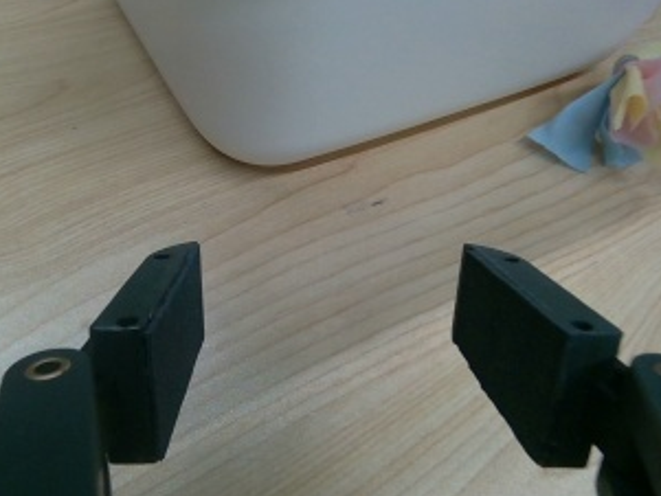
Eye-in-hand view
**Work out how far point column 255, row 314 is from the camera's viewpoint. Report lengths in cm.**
Maybe 15.9 cm.

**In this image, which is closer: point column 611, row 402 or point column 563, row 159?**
It's point column 611, row 402.

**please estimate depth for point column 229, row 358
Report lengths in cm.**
Somewhere near 14.9 cm.

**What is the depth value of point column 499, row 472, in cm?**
I'd say 14.7 cm.

